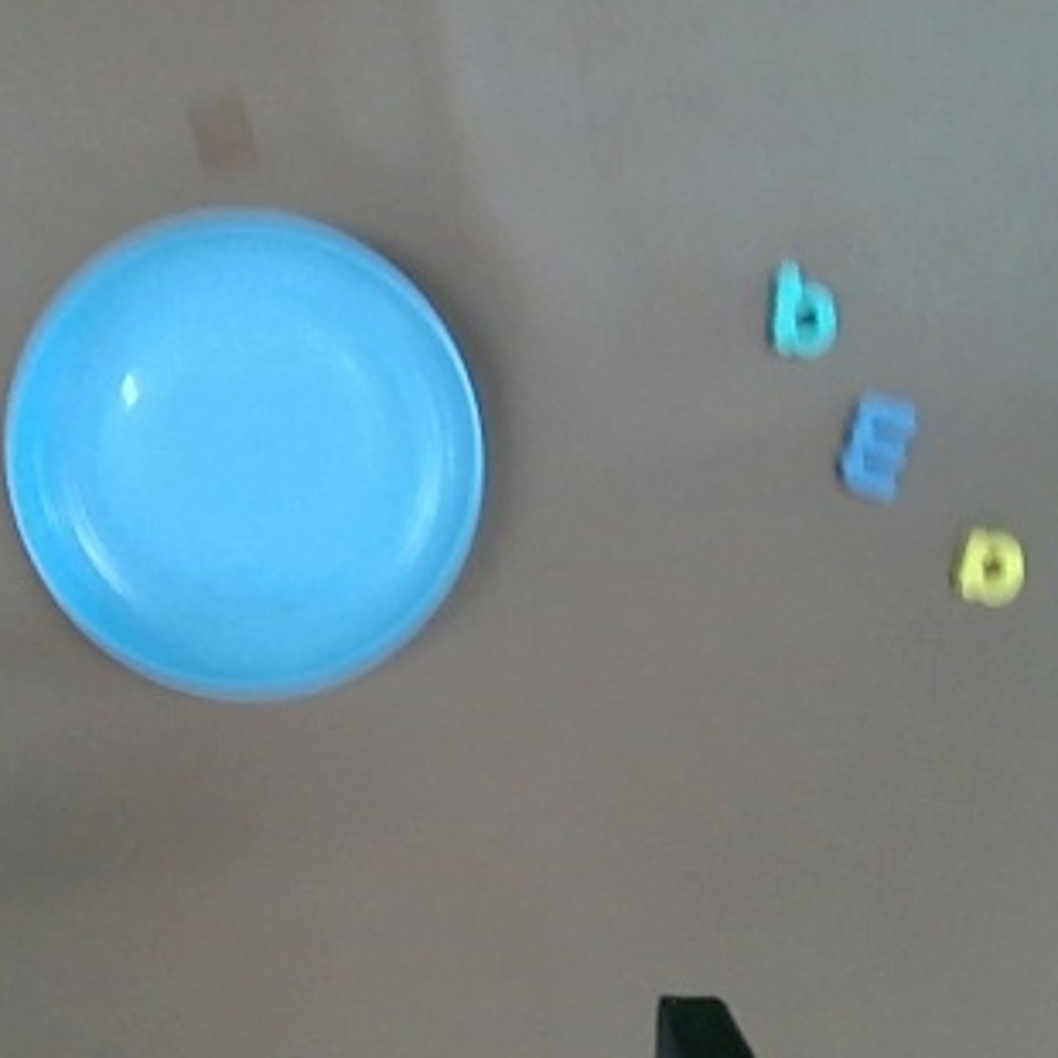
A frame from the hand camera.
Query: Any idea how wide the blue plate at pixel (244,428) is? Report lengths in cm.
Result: About 19.8 cm
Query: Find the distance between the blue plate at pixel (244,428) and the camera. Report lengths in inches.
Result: About 22.2 in
